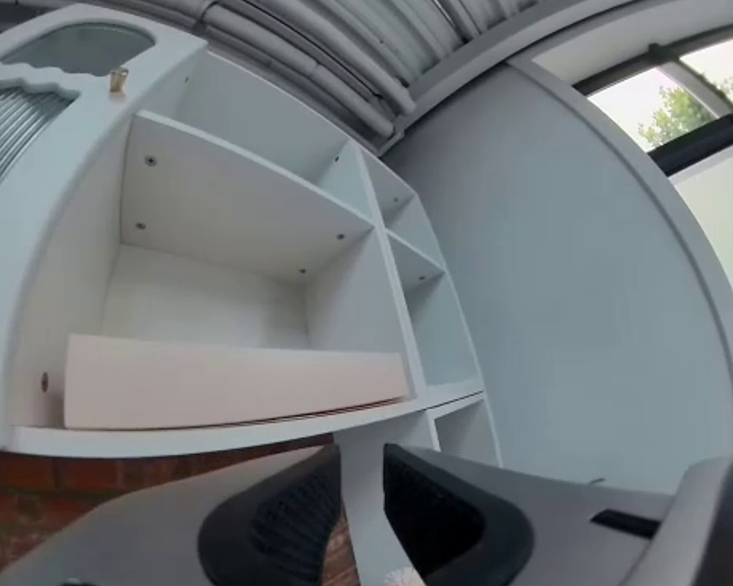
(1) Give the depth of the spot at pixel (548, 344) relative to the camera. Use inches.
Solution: 27.7 inches.
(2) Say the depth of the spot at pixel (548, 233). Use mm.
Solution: 779 millimeters.
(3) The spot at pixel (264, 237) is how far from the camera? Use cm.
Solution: 39.8 centimeters.
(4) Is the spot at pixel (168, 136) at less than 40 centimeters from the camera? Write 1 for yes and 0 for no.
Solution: 1
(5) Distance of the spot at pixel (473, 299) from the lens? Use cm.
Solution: 92.5 centimeters.
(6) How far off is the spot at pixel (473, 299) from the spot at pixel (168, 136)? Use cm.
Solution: 98.9 centimeters.
